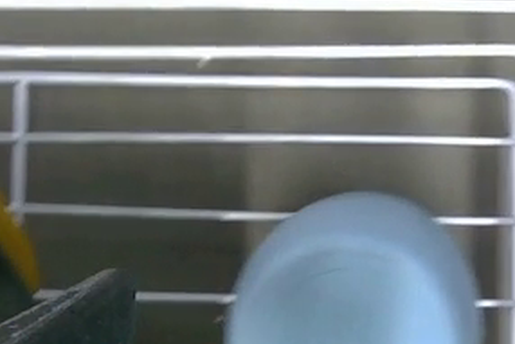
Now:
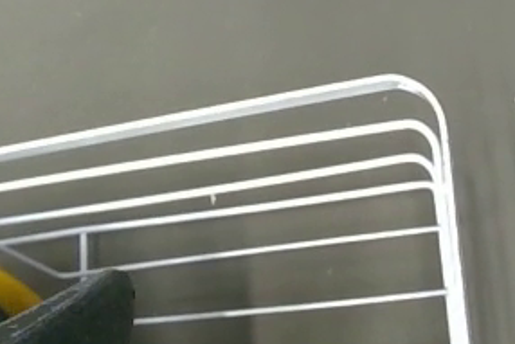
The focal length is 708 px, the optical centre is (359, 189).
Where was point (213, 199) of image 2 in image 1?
[204, 62]
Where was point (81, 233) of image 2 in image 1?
[18, 82]
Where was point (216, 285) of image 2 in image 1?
[202, 176]
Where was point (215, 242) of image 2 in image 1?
[204, 119]
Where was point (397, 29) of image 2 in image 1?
out of view
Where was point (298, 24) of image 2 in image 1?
out of view
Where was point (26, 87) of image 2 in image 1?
out of view
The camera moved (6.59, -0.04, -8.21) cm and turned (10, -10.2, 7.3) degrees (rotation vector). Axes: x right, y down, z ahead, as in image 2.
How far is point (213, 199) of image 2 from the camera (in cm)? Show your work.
In image 1: (204, 62)
Lens distortion: small
Corrected for the turn = (204, 62) rotated by (-10, 10.2, -7.3) degrees = (327, 200)
Disparity in x = 327 − 213 = 114 px
Pixels from centre = 327 − 359 = -32 px
Depth = (focal length × move right − pixels from centre × move ahead) / disparity = (708 × 6.59 − (-32) × (-8.21)) / 114 = (4665.72 − 262.72) / 114 = 4403 / 114 = 38.6 cm
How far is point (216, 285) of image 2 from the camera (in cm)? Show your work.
In image 1: (202, 176)
Lens distortion: small
Corrected for the turn = (202, 176) rotated by (-10, 10.2, -7.3) degrees = (337, 311)
Disparity in x = 337 − 216 = 121 px
Pixels from centre = 337 − 359 = -22 px
Depth = (focal length × move right − pixels from centre × move ahead) / disparity = (708 × 6.59 − (-22) × (-8.21)) / 121 = (4665.72 − 180.62) / 121 = 4485.1 / 121 = 37.1 cm
